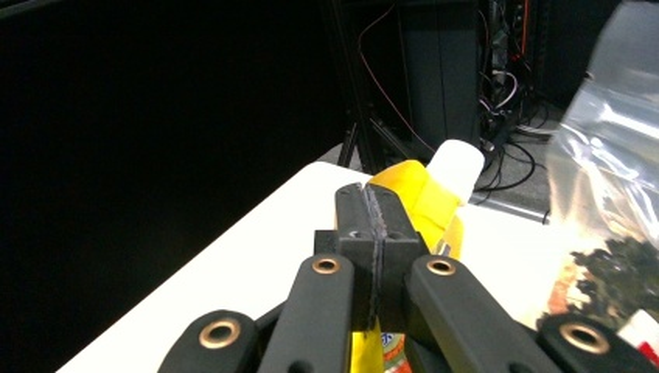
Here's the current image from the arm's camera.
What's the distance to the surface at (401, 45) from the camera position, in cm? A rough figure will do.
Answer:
123 cm from the camera.
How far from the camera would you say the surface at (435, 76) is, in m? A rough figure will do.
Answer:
Depth: 1.22 m.
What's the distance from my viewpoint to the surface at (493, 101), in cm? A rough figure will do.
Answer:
Approximately 142 cm.
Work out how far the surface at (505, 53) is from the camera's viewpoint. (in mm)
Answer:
Estimated at 1452 mm.
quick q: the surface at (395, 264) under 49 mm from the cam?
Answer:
no
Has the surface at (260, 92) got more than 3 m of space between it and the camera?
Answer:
no
